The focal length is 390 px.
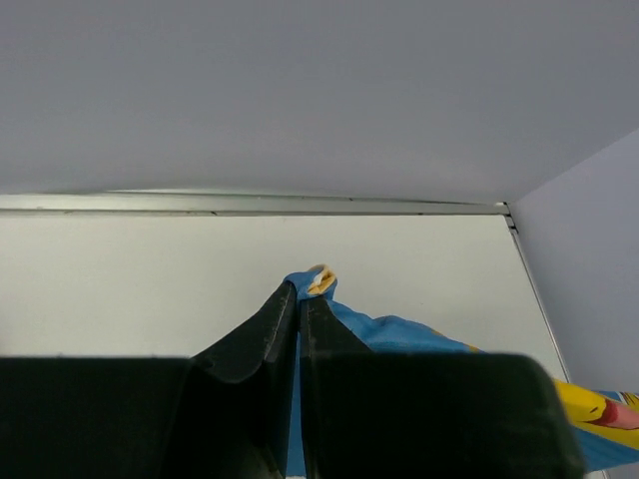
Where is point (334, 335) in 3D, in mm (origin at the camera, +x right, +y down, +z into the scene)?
(5, 21, 92)

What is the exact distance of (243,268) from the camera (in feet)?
1.893

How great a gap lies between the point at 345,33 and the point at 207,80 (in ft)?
0.468

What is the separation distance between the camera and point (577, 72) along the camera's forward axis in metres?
0.484

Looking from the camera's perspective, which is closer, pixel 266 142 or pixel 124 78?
pixel 124 78

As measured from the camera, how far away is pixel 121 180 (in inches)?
20.47

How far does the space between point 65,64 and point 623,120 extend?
76.6cm

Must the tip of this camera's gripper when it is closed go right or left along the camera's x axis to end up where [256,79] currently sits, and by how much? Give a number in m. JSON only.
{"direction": "left", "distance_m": 0.055}

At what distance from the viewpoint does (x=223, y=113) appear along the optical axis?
0.436 metres

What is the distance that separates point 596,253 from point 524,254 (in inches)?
5.65

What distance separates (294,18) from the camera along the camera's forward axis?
1.111ft

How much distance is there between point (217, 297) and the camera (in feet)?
1.789

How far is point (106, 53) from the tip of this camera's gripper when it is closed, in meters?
0.317

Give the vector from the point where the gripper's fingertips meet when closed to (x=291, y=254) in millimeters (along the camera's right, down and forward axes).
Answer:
(-33, -3, 466)

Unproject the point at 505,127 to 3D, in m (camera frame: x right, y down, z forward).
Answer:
(0.282, -0.175, 0.573)

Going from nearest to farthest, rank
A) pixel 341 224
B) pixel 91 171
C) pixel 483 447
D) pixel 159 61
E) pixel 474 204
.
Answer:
pixel 483 447, pixel 159 61, pixel 91 171, pixel 341 224, pixel 474 204

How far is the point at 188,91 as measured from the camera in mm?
394

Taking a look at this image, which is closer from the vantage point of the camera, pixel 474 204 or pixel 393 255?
pixel 393 255

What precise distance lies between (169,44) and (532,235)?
2.556ft

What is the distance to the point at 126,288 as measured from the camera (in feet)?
1.659

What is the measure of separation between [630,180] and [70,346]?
2.898 feet

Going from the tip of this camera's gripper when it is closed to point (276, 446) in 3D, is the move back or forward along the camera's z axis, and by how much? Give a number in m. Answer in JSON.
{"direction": "back", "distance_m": 0.077}

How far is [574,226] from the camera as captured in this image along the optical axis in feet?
2.441

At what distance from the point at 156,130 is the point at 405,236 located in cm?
46.1

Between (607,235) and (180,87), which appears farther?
(607,235)

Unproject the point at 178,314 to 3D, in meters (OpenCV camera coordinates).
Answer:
(-0.182, 0.092, 0.517)

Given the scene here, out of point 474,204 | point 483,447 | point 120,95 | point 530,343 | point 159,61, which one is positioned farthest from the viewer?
point 474,204
